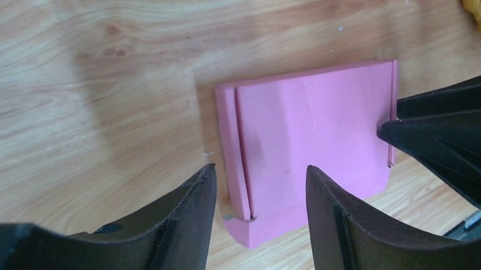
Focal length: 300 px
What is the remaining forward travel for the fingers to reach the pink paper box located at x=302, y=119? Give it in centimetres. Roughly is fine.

4 centimetres

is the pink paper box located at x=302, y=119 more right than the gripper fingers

Yep

